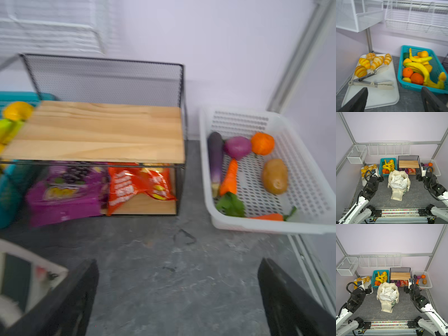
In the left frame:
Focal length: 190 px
1. Measure the sideways offset of the white basket at (278, 227) from the jaws. Reply in plain English.
To be in line with the white basket at (278, 227), the fingertips should slide 0.173 m right.
2. How far must the arm move sideways so the gripper is aligned with the black rack at (95, 131)? Reply in plain English.
The arm's lateral step to align the jaws with the black rack at (95, 131) is 0.145 m left.
3. By how much should the gripper move forward to bring its tips level with the black rack at (95, 131)? Reply in plain English.
Measured along the approach axis, the fingertips are short of the black rack at (95, 131) by 0.266 m.
4. How far is it, along the gripper's heading, from the fingertips to the white basket at (278, 227)? Reply in plain English.
Moving straight along its axis, the tool tip reaches the level of the white basket at (278, 227) after 0.174 m.
